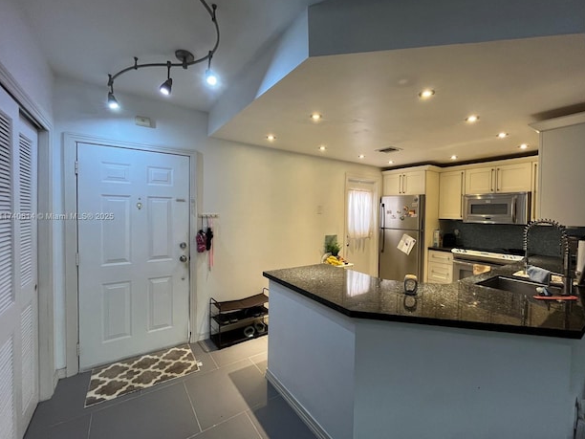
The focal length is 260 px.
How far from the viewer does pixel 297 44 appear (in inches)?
56.8

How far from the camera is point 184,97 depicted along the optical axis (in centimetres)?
250

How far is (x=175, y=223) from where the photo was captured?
2.71 metres

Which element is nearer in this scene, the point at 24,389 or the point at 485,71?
the point at 485,71

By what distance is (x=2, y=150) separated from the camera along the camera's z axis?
4.44 feet

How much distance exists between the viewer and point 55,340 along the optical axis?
2.21 meters

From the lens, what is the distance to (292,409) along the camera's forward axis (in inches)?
73.8

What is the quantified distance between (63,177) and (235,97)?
5.20 feet

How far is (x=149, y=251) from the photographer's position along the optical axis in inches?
102

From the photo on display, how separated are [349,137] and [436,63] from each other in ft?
4.74

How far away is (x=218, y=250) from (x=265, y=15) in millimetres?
2267

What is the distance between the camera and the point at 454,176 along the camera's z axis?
13.2 ft

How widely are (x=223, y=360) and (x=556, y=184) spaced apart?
3.29 meters

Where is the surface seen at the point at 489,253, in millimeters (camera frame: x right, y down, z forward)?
(2701, 471, 3495)

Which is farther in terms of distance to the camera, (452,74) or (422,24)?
(452,74)

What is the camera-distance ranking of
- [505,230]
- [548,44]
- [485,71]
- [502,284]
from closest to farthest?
[548,44] → [485,71] → [502,284] → [505,230]

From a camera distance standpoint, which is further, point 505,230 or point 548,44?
point 505,230

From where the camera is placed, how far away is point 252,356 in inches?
102

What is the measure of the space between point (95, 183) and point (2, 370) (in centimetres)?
150

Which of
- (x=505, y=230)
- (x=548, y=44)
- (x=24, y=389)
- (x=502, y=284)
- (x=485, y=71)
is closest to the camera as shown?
(x=548, y=44)

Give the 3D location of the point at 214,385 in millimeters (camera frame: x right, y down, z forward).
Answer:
(-638, 1367, 2156)

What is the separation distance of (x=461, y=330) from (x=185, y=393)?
2.03 m

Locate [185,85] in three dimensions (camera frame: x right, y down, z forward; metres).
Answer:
(-0.93, -1.17, 2.27)
